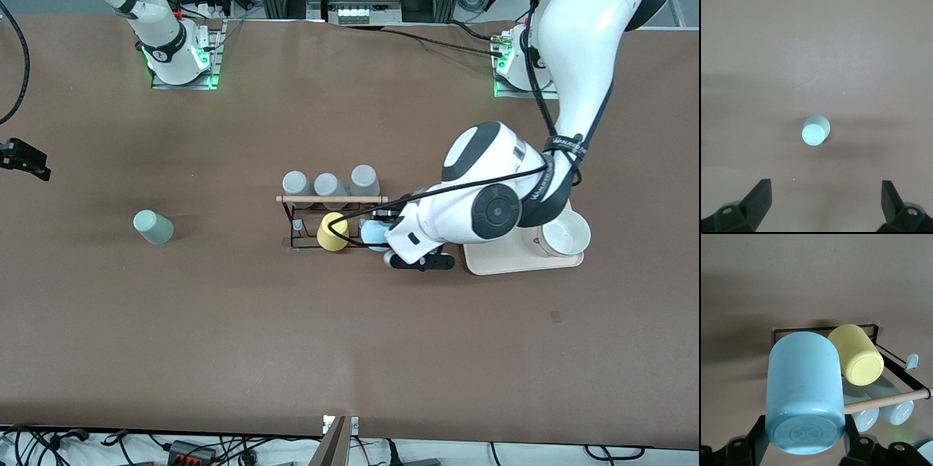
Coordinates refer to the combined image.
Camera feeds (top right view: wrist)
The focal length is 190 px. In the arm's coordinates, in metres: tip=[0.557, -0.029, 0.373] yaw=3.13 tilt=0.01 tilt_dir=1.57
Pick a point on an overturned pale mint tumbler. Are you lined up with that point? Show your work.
Overturned pale mint tumbler: pixel (815, 130)
Going straight down, the gripper lands at: (835, 121)
Error right in the picture ≈ -0.047 m
Error up in the picture ≈ -0.009 m
Picture right, in the arm's axes = (cos(yaw), sin(yaw)) = (cos(3.13), sin(3.13)) = (-1.000, 0.012)
Picture up, in the arm's axes = (-sin(yaw), cos(yaw)) = (-0.012, -1.000)
Move = error right × picture right + error up × picture up = -0.047 × (-1.000, 0.012) + (-0.009) × (-0.012, -1.000) = (0.047, 0.008) m
New position = tip + move = (0.557, -0.029) + (0.047, 0.008) = (0.604, -0.021) m
Length of the move = √(0.047² + 0.008²) = 0.048 m
Lined up (within 0.02 m)? 0.048 ≥ 0.02, so no
